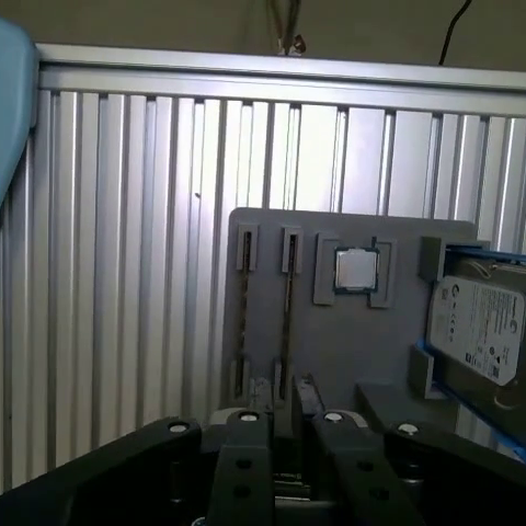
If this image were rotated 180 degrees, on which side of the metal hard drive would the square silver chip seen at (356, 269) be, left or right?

right

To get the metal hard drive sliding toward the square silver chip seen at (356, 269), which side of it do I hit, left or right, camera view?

right

